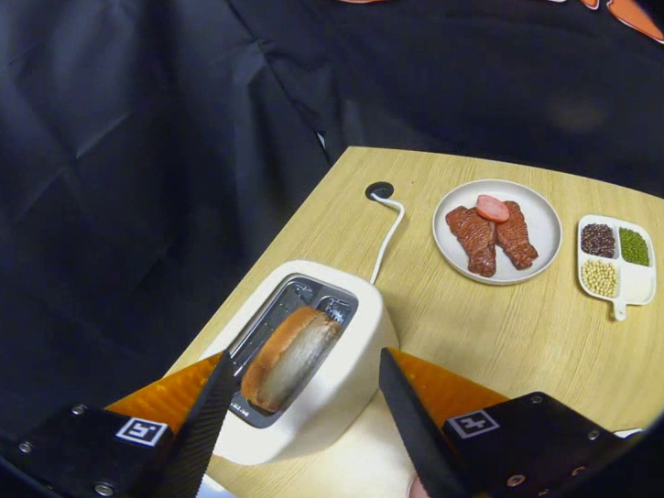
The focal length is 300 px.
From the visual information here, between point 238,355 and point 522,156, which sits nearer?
point 238,355

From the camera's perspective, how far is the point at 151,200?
658 mm

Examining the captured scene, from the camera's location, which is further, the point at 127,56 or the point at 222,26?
the point at 222,26

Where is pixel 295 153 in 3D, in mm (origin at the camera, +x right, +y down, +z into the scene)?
(-117, -361, 938)

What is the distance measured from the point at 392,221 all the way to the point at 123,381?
0.893 metres

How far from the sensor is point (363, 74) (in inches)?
26.10

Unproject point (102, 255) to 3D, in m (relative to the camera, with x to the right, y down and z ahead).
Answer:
(-0.559, 0.028, 0.581)

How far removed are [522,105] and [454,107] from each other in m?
0.174

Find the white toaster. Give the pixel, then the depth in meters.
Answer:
(321, 377), 0.200 meters

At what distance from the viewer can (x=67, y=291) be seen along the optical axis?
20.22 inches

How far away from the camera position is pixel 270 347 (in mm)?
178

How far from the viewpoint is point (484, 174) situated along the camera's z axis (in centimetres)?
50.2

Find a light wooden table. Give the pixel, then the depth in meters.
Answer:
(516, 341), 0.311 meters

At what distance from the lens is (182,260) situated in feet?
2.529

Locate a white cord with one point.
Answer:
(388, 236)

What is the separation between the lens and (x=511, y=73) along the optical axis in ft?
1.349

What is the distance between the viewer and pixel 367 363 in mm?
231

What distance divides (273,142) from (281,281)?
76.0cm

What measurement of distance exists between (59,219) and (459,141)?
1000 mm

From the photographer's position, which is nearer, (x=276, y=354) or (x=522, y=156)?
(x=276, y=354)
